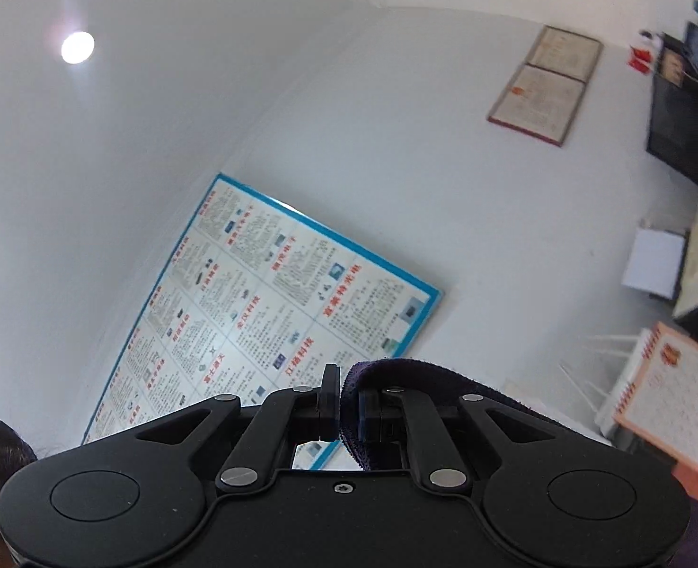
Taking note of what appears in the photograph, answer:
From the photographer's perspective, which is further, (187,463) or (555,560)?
(187,463)

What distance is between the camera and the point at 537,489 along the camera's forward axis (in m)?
0.046

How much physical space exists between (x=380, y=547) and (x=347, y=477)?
18 mm

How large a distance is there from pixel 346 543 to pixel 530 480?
0.109 ft

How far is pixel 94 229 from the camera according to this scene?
25.16 inches

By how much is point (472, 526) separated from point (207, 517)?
4.0 cm

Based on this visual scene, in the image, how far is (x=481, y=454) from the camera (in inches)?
2.58

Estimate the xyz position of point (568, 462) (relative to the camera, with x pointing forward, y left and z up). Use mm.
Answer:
(51, -41, -33)

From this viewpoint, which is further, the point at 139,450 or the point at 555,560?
the point at 139,450

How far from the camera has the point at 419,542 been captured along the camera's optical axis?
0.039 m

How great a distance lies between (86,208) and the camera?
2.016 ft

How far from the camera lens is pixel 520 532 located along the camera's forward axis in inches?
1.46

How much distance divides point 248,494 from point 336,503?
14 mm

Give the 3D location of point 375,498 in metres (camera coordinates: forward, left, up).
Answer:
(0.050, -0.004, -0.034)

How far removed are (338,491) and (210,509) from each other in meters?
0.021

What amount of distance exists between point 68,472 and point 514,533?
0.075m

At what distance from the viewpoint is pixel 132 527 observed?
35mm

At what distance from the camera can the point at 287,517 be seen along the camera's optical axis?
0.145 feet

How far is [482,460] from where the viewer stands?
0.211ft

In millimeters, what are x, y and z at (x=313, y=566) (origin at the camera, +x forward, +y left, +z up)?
(35, 4, -36)
